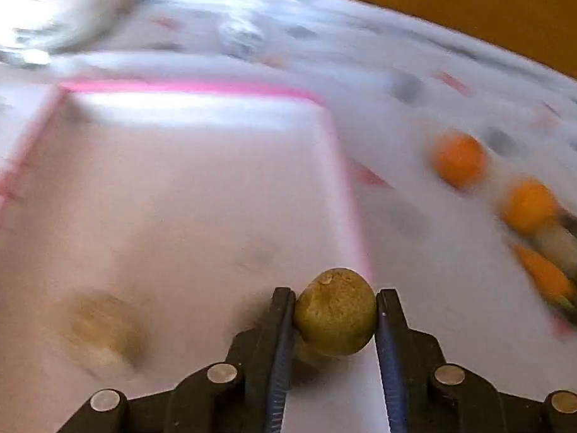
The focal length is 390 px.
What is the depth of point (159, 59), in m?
0.27
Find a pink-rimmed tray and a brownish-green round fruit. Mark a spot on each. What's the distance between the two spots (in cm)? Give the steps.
Pink-rimmed tray: pixel (204, 86), depth ~ 23.8 cm
Brownish-green round fruit: pixel (336, 313), depth ~ 10.3 cm
Offset across the image ~ 13.5 cm
Depth offset = 23.8 - 10.3 = 13.5 cm
Straight-line distance = sqrt(offset across the image**2 + depth offset**2) = sqrt(13.5**2 + 13.5**2) = 19.1 cm
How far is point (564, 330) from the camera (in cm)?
21.2
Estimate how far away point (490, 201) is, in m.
0.28
